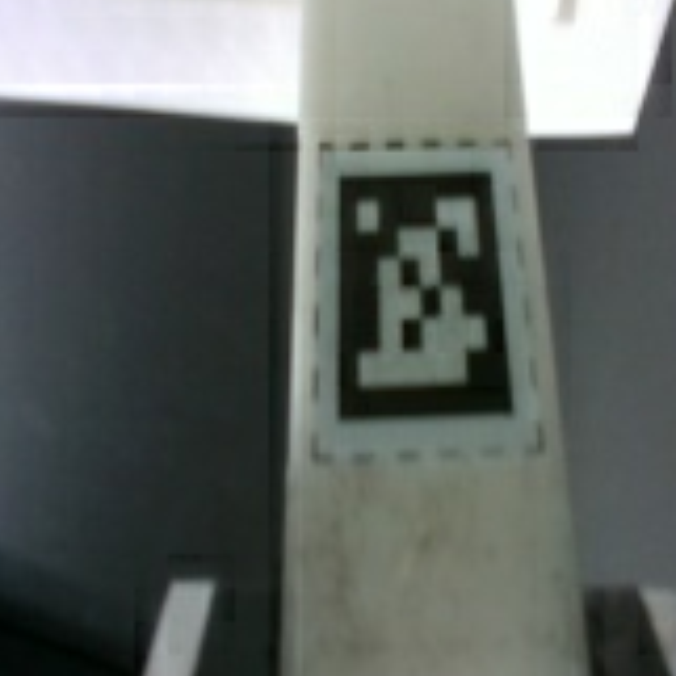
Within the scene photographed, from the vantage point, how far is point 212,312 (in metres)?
0.246

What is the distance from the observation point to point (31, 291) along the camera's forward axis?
24.7cm

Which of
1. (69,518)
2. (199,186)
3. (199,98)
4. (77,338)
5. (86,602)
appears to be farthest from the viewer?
(86,602)

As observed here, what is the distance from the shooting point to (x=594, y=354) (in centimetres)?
24.3

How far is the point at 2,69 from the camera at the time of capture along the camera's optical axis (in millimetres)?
156

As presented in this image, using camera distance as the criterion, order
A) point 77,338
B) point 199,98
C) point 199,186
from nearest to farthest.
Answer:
point 199,98 < point 199,186 < point 77,338

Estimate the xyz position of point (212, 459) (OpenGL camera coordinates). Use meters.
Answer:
(-0.055, -0.030, -0.294)

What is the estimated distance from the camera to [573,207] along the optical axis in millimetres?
209

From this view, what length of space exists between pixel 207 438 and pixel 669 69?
0.636 ft

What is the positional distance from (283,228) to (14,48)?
0.293ft

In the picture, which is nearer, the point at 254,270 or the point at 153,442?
the point at 254,270

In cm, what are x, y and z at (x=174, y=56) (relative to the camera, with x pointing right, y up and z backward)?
(-3.7, 3.6, -15.2)

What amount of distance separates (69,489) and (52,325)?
0.072 meters

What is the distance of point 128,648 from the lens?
39.6 cm

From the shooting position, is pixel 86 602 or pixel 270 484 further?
pixel 86 602

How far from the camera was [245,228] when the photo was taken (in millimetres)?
224

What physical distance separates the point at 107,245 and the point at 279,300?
0.195 feet

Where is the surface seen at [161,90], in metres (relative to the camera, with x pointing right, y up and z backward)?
(-0.041, 0.032, -0.155)

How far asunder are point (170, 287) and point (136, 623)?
177 millimetres

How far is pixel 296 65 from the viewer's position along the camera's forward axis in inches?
5.89

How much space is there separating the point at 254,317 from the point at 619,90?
0.139 m

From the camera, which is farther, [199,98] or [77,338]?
[77,338]

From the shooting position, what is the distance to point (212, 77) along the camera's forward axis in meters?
0.153
